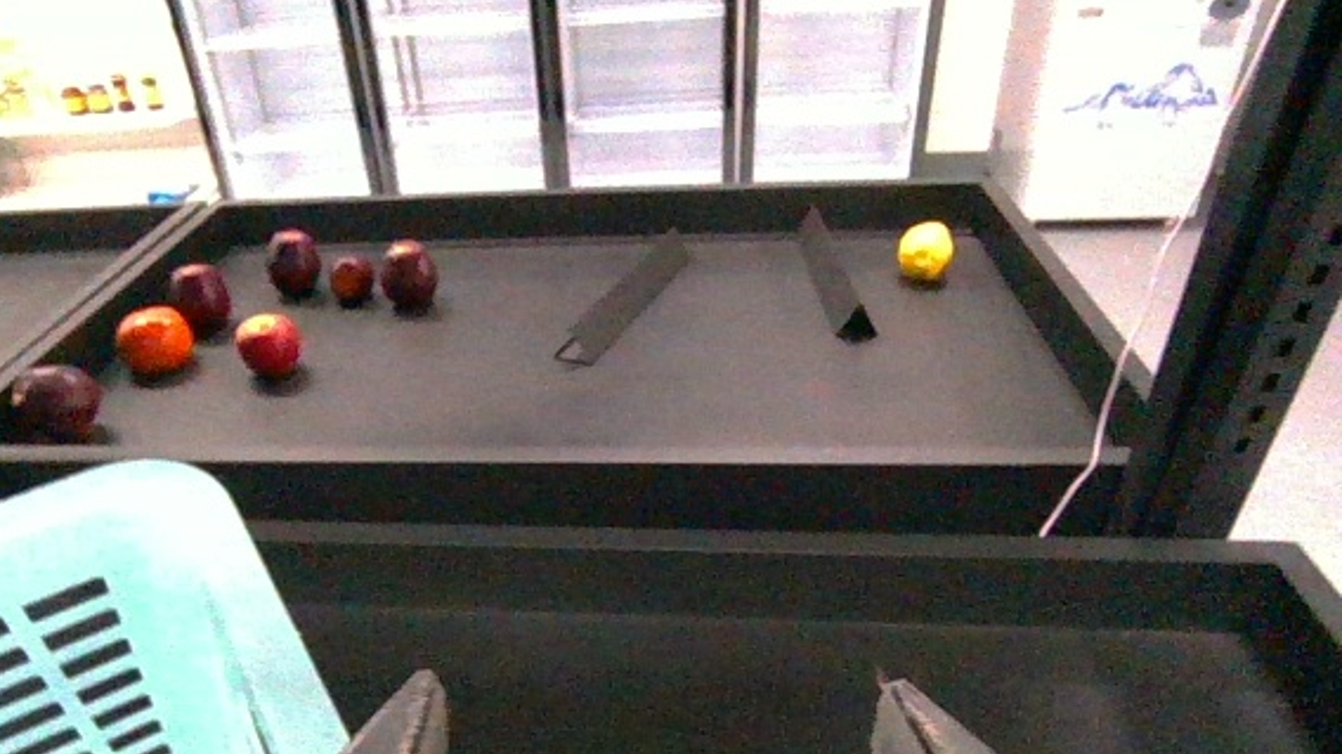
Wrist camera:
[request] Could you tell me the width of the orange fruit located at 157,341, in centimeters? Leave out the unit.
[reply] 9
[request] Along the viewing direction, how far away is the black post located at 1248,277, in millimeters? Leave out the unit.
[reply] 607
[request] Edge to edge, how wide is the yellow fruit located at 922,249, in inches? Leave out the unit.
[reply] 3
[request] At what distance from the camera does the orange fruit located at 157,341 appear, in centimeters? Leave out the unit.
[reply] 111
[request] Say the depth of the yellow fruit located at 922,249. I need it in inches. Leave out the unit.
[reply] 47
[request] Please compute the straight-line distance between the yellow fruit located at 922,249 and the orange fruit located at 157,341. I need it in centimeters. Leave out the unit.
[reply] 95
